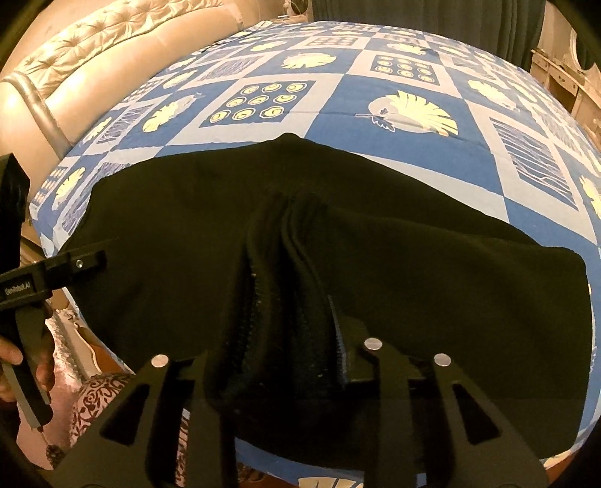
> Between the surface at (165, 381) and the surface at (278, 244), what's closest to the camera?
surface at (165, 381)
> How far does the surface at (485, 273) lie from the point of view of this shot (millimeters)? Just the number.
111
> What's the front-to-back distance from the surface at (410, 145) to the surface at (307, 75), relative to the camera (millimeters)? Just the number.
140
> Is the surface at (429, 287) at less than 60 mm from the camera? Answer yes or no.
No.
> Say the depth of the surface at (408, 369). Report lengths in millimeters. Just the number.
62
